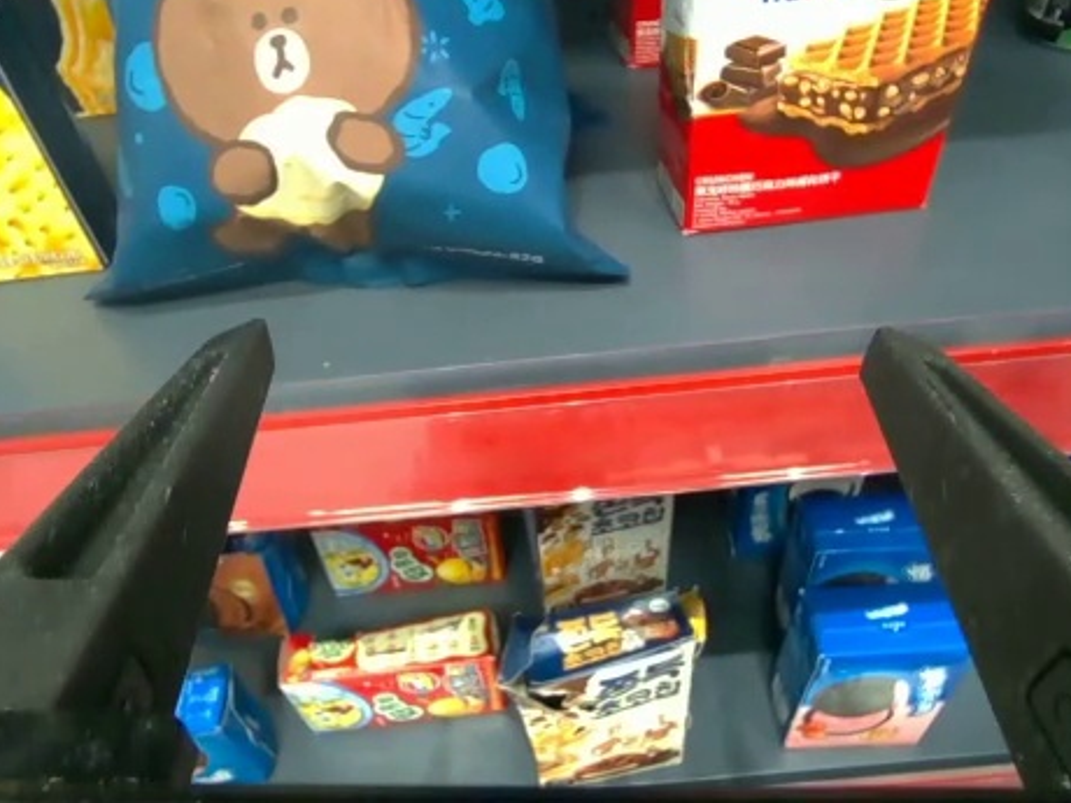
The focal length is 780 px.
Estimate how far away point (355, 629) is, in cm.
58.6
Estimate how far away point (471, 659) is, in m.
0.502
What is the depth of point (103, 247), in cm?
31.2
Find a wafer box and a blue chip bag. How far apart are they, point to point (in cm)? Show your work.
Wafer box: pixel (816, 54), depth ~ 26.1 cm
Blue chip bag: pixel (345, 101), depth ~ 23.7 cm
Gap across the image ~ 15.4 cm
Depth gap = 26.1 - 23.7 = 2.4 cm
Distance = sqrt(gap across the image**2 + depth gap**2) = sqrt(15.4**2 + 2.4**2) = 15.6 cm
